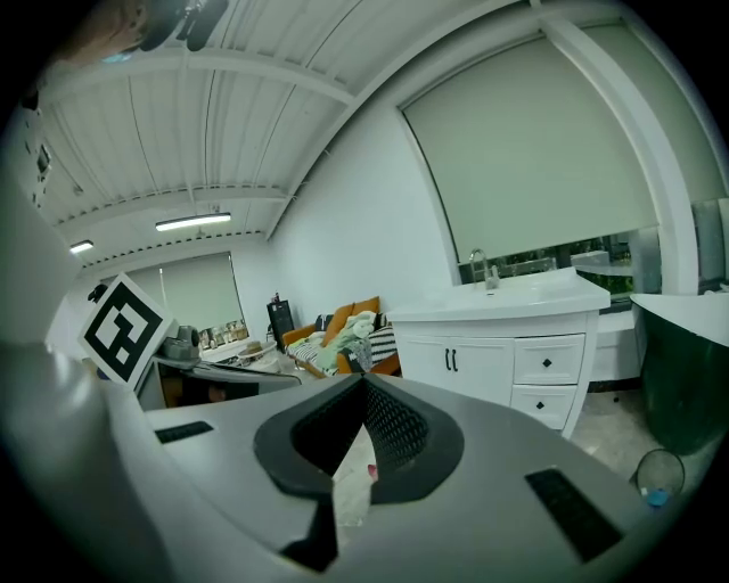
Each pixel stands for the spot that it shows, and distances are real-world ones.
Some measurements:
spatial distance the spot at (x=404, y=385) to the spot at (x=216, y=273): 4.83 m.
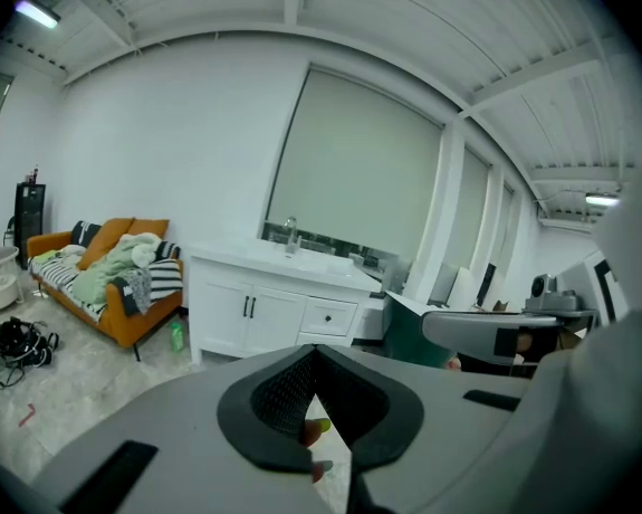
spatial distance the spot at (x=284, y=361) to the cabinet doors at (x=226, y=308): 0.90 m.
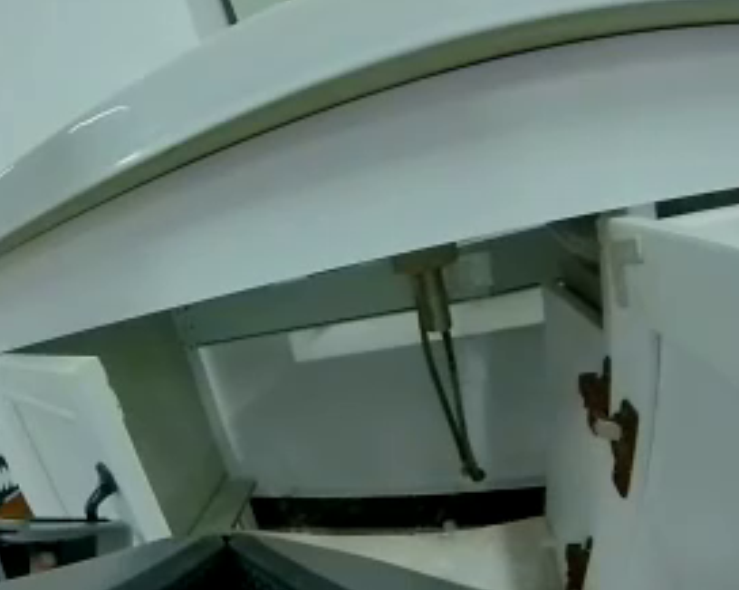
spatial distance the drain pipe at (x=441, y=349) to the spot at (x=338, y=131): 0.51 m.
